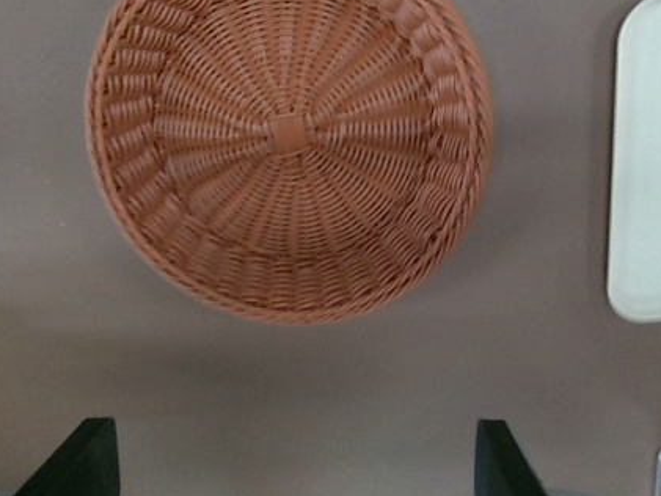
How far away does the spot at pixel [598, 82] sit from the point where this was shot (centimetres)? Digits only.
45.7
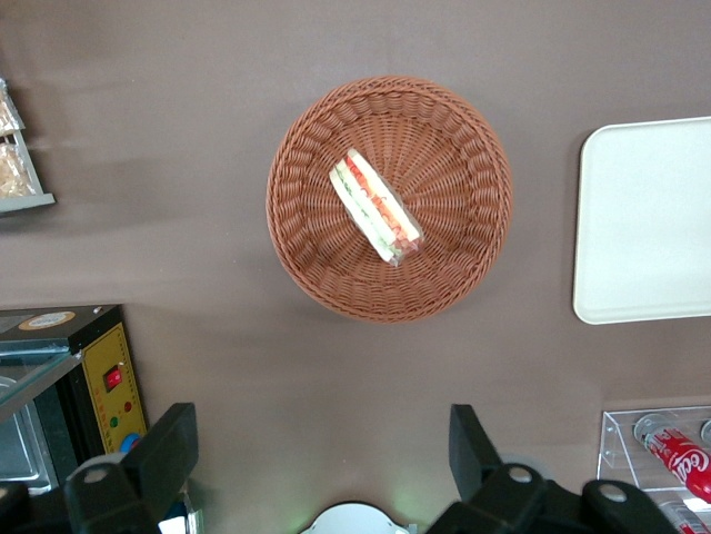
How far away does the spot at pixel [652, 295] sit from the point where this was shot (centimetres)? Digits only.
59.3
